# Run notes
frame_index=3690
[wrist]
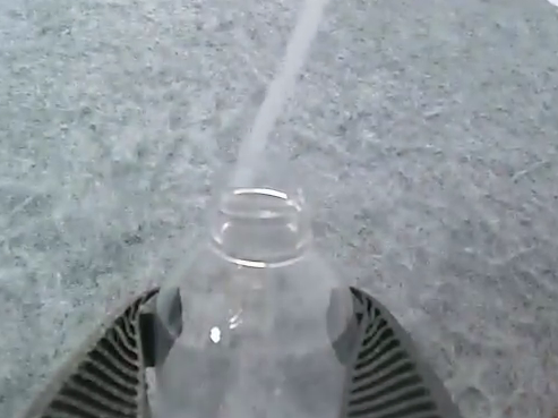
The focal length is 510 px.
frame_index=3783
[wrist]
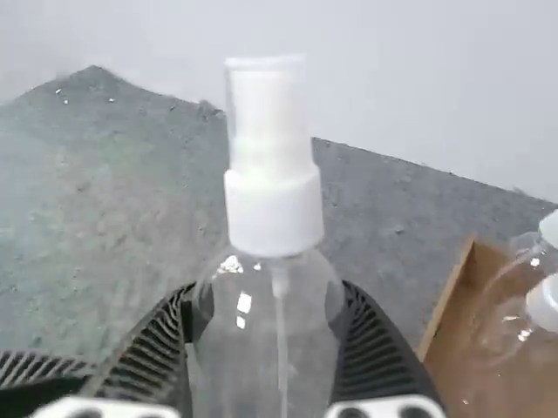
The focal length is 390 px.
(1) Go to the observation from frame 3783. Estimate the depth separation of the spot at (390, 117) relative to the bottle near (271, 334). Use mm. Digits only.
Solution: 447
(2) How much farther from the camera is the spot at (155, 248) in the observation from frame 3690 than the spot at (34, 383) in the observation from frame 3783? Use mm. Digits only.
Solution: 77
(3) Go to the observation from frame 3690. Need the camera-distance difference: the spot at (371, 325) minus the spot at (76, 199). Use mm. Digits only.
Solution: -119
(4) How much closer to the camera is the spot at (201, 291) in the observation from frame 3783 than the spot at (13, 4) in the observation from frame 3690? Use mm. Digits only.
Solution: 179
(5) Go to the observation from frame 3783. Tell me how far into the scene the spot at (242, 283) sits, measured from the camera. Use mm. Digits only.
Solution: 103
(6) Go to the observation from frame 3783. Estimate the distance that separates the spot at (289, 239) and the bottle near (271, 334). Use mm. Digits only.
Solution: 26
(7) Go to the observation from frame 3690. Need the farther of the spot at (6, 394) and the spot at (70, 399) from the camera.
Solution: spot at (6, 394)
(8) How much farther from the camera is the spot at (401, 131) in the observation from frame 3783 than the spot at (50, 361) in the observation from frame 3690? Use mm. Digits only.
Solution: 355
